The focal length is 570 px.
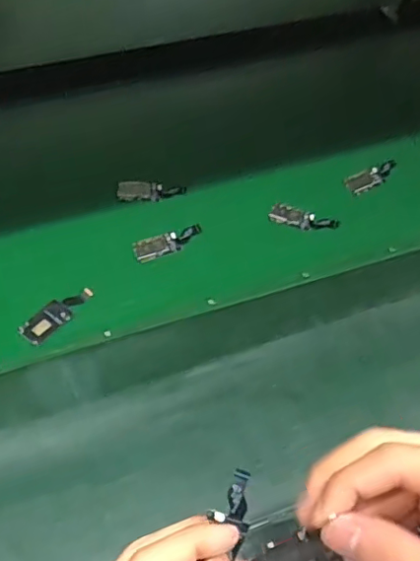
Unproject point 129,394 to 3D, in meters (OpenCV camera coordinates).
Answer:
(-0.055, 0.079, 0.391)

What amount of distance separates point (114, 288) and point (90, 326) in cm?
3.9

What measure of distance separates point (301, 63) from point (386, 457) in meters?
0.736

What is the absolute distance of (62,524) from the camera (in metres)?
0.343

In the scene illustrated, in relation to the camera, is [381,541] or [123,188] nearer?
[381,541]

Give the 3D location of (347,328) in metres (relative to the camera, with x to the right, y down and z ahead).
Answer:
(0.105, 0.037, 0.435)

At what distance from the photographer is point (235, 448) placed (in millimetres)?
381

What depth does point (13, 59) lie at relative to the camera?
1.174 m

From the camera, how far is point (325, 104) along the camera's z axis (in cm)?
91.1

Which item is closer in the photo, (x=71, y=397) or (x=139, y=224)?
(x=71, y=397)

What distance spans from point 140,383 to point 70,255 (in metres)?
0.137

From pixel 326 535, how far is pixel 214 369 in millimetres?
190

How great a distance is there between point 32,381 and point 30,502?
8.1 cm

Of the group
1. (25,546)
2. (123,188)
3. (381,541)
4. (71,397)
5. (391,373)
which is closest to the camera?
(381,541)

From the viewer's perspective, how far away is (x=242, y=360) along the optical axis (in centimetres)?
41.4

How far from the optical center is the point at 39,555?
0.334 m

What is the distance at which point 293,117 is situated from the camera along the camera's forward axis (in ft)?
2.968

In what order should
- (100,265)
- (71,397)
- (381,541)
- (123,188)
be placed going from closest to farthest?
(381,541) → (71,397) → (100,265) → (123,188)

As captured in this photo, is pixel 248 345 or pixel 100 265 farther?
pixel 100 265

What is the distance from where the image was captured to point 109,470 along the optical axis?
36.2 centimetres

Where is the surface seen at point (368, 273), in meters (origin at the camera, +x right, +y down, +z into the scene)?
(0.128, -0.005, 0.463)

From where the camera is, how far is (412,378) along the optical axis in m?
0.429

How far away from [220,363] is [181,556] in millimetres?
186
